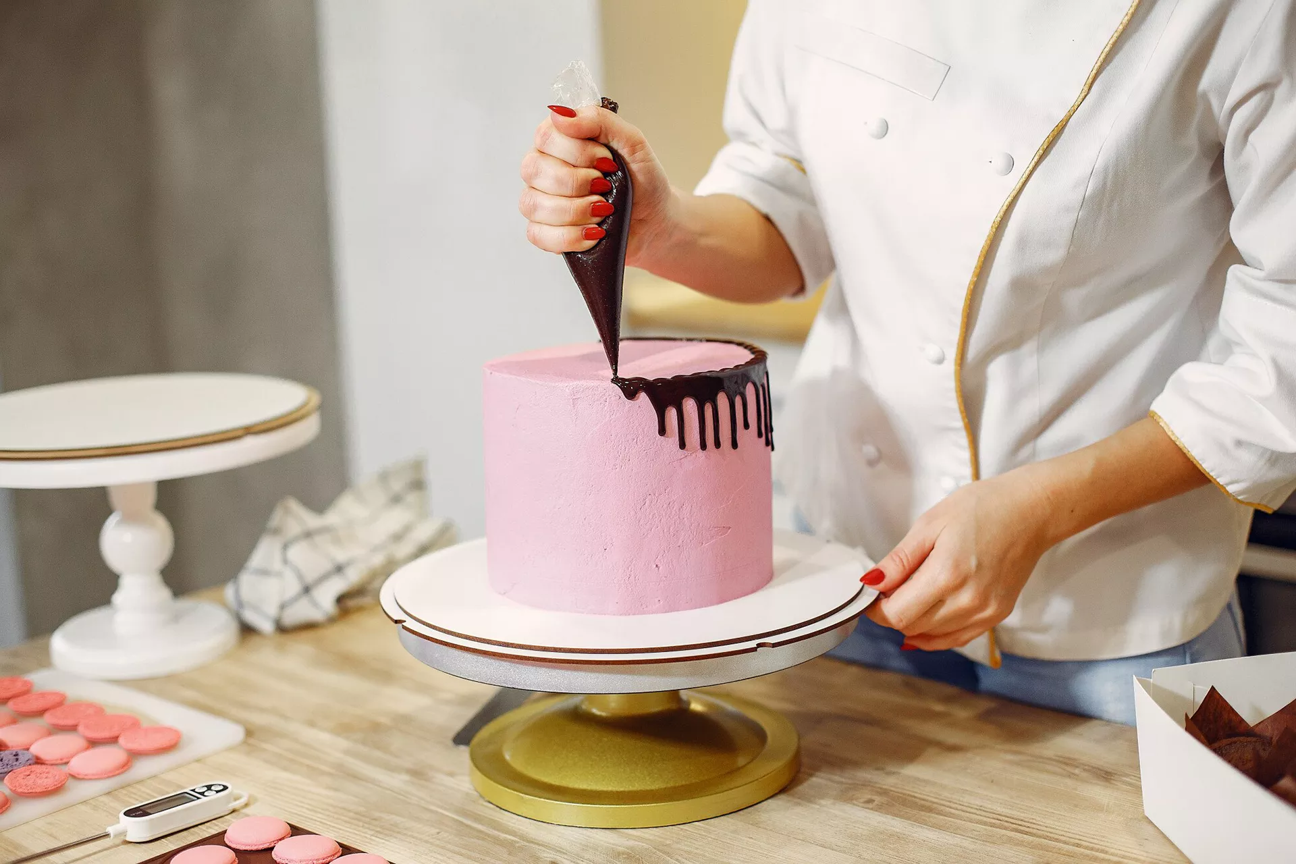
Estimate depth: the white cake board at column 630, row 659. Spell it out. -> ninety-seven centimetres
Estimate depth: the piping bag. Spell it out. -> one hundred four centimetres
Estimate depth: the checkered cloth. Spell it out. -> one hundred forty-three centimetres
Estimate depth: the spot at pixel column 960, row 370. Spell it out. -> one hundred eighteen centimetres
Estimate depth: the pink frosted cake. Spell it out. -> one hundred three centimetres
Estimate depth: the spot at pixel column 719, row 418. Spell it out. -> one hundred four centimetres
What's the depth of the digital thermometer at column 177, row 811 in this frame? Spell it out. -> one hundred five centimetres
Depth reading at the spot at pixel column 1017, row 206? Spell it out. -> one hundred twelve centimetres
